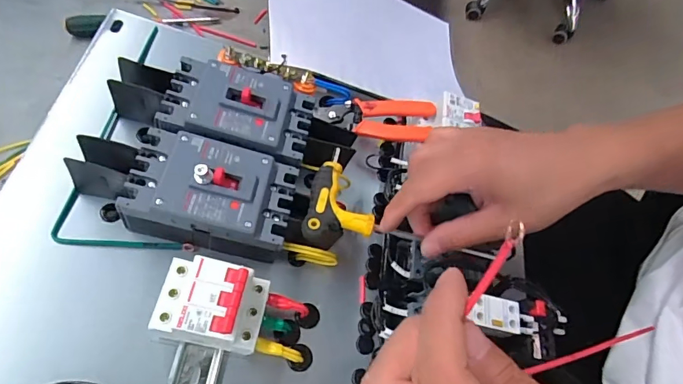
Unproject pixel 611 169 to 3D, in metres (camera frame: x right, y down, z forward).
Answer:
(0.191, -0.016, 0.305)

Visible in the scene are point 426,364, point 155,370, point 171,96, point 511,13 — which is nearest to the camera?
point 426,364

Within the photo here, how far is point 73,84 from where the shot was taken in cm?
41.5

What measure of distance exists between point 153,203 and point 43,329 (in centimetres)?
13.0

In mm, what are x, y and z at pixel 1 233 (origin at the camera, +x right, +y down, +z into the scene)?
(-272, 34, 344)

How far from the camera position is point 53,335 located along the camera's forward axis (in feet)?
1.096

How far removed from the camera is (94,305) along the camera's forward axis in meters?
0.351

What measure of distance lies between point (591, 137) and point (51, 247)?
17.14 inches

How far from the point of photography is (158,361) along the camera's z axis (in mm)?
345

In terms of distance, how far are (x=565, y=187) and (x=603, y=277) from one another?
0.227 m

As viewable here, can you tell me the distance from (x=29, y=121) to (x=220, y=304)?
0.369 m

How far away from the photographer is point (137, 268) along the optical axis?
0.369 m

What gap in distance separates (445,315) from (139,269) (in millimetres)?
289

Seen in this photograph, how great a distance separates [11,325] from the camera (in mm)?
326

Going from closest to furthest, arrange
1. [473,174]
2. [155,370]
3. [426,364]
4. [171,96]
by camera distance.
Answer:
[426,364], [473,174], [155,370], [171,96]

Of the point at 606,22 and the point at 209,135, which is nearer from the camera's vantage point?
the point at 209,135

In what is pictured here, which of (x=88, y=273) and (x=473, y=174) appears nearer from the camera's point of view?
(x=473, y=174)

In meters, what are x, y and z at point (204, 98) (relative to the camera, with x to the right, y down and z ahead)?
(-0.122, -0.084, 0.384)

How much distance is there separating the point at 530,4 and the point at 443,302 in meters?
1.540

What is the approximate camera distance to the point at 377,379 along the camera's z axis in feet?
0.593

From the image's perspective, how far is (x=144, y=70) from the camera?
392 millimetres

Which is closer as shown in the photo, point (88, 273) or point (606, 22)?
point (88, 273)

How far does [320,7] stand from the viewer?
60.0 centimetres
